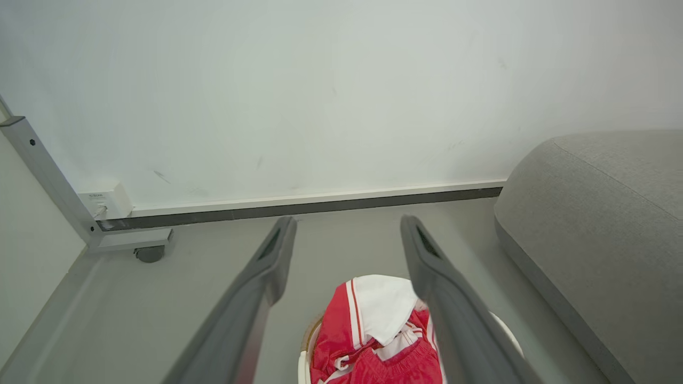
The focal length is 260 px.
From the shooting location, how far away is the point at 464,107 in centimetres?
70.2

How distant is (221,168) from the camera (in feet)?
2.30

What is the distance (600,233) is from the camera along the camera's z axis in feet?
1.36

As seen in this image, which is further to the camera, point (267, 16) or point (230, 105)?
point (230, 105)

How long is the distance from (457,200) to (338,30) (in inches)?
25.41

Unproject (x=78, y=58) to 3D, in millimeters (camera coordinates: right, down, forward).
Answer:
(-545, -300, 503)

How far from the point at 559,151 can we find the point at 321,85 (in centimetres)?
52.8

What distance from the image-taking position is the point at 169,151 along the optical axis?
652 millimetres

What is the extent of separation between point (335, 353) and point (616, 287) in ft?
1.50

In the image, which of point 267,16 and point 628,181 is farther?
point 267,16

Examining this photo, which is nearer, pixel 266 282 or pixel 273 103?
pixel 266 282

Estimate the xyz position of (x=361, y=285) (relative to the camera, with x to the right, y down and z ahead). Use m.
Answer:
(0.033, 0.140, 0.440)

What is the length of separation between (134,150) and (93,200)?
0.17 meters

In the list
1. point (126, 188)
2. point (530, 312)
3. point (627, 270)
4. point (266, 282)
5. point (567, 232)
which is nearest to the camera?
point (266, 282)

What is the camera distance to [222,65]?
0.56m

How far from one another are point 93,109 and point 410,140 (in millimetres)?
780

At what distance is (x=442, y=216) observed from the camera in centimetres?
83.2

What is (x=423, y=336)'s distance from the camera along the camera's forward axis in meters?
0.45

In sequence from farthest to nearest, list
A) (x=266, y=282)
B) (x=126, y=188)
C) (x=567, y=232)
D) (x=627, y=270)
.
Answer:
(x=126, y=188) → (x=567, y=232) → (x=627, y=270) → (x=266, y=282)

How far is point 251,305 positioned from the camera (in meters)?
0.07

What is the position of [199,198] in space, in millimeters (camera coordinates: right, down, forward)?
(-413, -14, 746)

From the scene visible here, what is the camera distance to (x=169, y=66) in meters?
0.54

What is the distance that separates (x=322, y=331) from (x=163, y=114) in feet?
1.96
